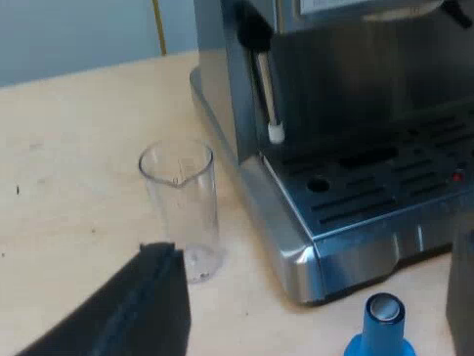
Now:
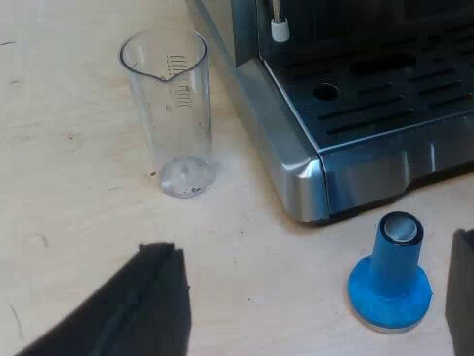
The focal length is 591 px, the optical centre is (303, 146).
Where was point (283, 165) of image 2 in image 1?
[282, 252]
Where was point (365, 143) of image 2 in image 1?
[353, 229]
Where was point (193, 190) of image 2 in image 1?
[202, 276]
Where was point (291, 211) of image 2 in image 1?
[290, 293]
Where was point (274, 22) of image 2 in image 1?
[270, 125]
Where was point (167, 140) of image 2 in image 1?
[179, 233]
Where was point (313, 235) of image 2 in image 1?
[311, 314]
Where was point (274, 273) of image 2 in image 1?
[276, 351]
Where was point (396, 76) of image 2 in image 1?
[380, 167]
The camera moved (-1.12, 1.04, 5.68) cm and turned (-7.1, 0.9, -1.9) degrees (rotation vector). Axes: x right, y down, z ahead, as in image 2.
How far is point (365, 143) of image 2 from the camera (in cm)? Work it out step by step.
Match in image 1: (353, 229)
Lens distortion: small
Without the rotation = (353, 229) rotated by (7.1, -0.9, 1.9) degrees = (342, 157)
Shift in x = 342 - 365 = -23 px
Pixels from centre = 342 - 303 = 39 px
Depth = (focal length * move right - pixels from centre * move ahead) / shift = (591 * (-1.12) - 39 * 5.68) / (-23) = (-661.92 - 221.52) / (-23) = -883.44 / (-23) = 38.4 cm
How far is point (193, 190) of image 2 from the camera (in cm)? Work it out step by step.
Match in image 1: (202, 276)
Lens distortion: small
Without the rotation = (202, 276) rotated by (7.1, -0.9, 1.9) degrees = (191, 198)
Shift in y = 198 - 190 = 8 px, too small to triangulate
Estimated depth: about 42.5 cm
